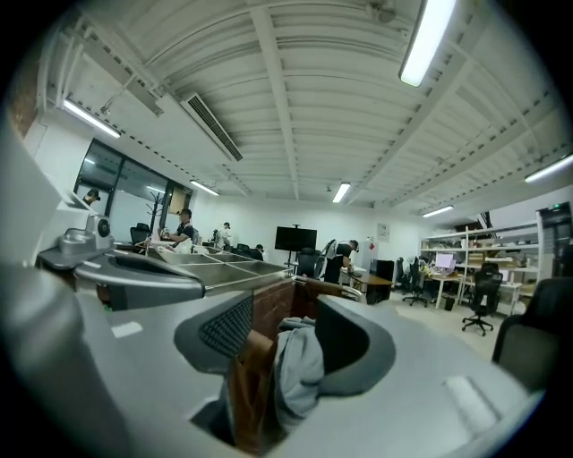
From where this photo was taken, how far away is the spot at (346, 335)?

60 mm

